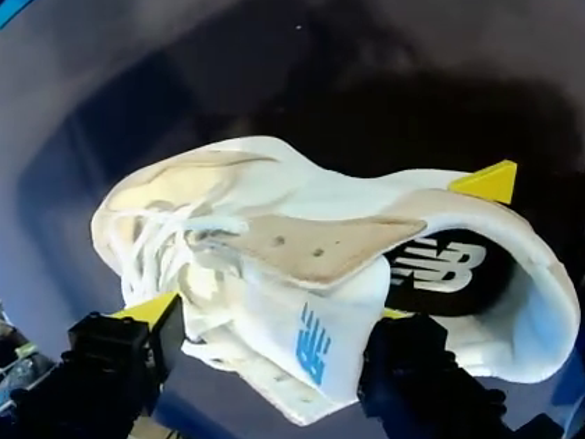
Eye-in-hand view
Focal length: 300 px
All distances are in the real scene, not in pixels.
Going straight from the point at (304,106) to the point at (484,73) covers 12 centimeters.
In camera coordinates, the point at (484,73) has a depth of 14 centimeters.
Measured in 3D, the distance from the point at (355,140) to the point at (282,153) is 5 centimeters.
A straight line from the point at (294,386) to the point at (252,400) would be 21 centimeters long.
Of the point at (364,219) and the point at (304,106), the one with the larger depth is the point at (304,106).
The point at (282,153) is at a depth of 17 centimeters.
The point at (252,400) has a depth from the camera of 27 centimeters.
